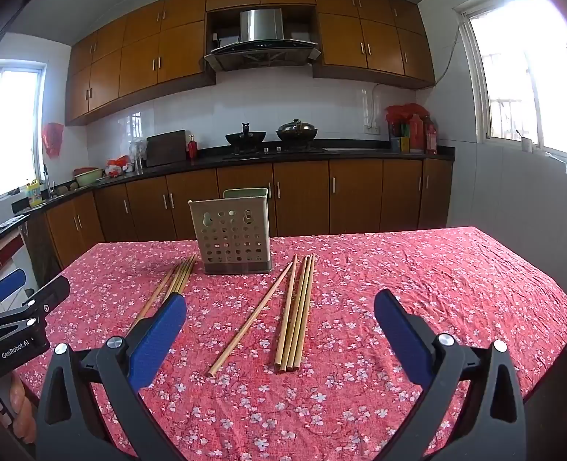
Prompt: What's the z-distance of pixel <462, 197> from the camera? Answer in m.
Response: 1.44 m

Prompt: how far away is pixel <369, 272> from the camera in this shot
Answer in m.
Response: 0.38 m

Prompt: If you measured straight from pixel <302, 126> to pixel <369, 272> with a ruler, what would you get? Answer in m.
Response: 1.41 m

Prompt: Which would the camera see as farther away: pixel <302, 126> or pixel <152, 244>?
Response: Pixel <302, 126>

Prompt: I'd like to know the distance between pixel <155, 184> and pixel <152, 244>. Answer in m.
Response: 1.09 m

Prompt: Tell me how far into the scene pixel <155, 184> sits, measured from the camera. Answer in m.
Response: 1.40 m

